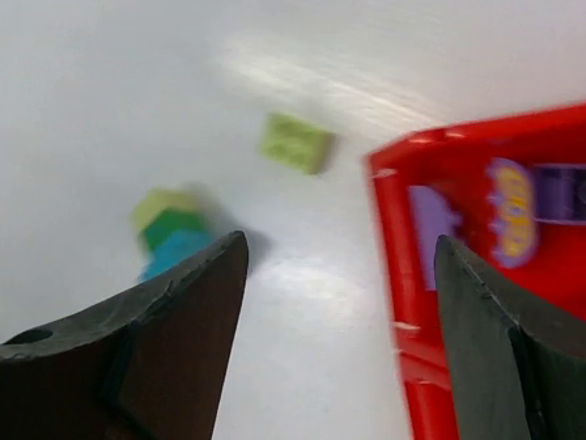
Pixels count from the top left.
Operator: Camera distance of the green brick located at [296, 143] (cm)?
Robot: 34.3 cm
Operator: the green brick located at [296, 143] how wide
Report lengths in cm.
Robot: 3.1 cm
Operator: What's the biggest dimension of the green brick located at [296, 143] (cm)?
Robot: 4.7 cm
